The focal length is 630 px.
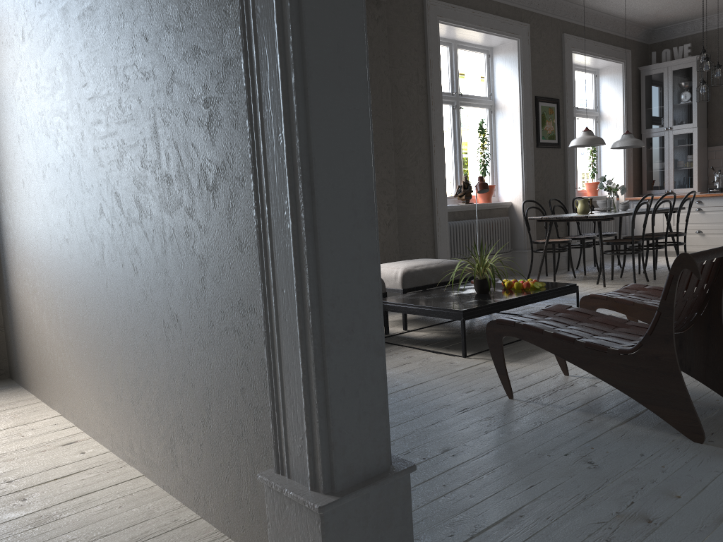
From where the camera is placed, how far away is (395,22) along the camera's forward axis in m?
5.99

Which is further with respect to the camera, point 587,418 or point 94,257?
point 587,418

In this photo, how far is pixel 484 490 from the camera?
2.05m

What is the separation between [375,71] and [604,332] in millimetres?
3585

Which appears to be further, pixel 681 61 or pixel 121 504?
pixel 681 61

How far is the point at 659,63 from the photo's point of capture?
8983 mm

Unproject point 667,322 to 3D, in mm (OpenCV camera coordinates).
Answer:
(1061, 195, 2378)

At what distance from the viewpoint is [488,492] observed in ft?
6.68

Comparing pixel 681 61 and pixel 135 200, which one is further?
pixel 681 61

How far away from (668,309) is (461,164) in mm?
5091

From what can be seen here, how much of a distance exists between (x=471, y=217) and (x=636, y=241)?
1807 mm

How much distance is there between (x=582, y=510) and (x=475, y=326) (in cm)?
286

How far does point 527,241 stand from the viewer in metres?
7.54

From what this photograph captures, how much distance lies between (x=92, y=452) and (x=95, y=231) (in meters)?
0.93

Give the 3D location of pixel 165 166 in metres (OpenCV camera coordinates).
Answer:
(-0.67, -0.32, 1.88)

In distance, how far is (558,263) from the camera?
7.55 meters

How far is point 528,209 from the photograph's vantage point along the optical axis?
7.21 m

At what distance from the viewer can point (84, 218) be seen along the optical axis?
2.50 metres

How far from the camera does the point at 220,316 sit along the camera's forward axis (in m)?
1.73

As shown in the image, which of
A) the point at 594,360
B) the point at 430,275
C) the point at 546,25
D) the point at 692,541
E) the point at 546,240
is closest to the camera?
the point at 692,541

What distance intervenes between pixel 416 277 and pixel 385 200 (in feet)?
3.98

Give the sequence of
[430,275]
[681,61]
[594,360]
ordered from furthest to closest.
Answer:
[681,61], [430,275], [594,360]

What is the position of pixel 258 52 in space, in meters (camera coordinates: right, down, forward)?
(-0.29, -0.49, 1.40)
